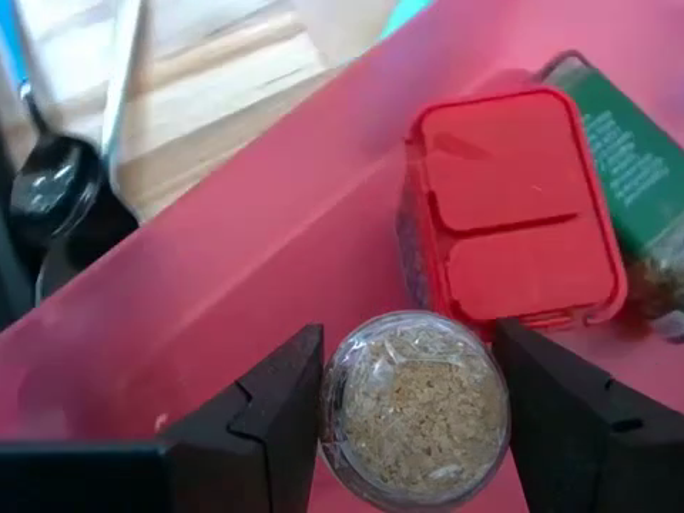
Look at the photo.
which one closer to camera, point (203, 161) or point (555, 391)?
Point (555, 391)
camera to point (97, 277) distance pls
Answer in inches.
Approximately 5.4 inches
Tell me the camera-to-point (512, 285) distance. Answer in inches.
Approximately 4.3 inches
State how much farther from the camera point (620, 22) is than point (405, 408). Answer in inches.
Approximately 5.2 inches
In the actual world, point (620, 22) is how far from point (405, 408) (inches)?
Approximately 9.0 inches
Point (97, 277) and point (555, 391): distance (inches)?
Approximately 4.9 inches
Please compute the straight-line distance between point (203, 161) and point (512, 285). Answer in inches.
Approximately 6.2 inches
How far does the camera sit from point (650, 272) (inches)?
Approximately 5.9 inches
